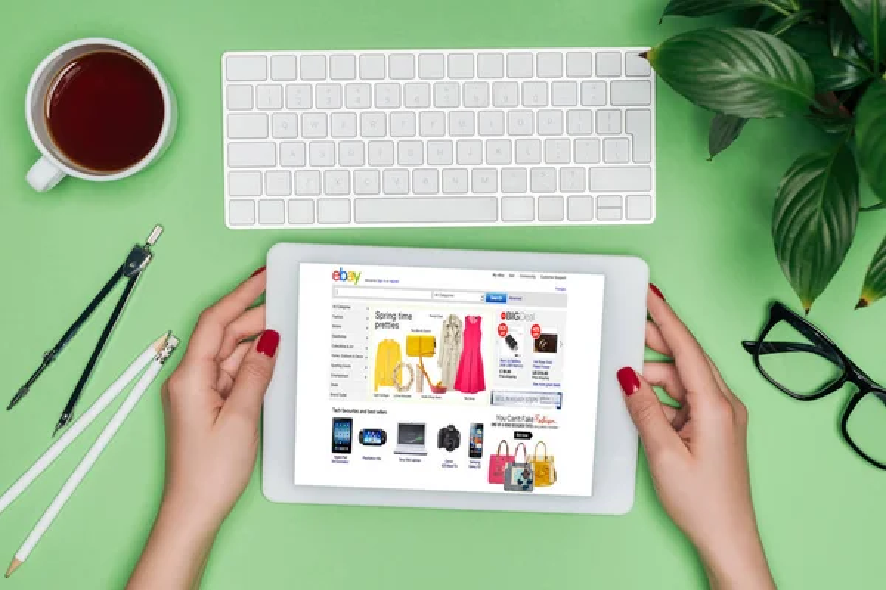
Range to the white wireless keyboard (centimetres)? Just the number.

60.0

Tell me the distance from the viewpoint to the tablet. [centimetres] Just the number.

59.5

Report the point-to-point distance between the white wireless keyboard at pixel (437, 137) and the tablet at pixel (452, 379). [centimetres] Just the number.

15.0

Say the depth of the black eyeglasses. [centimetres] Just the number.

61.8

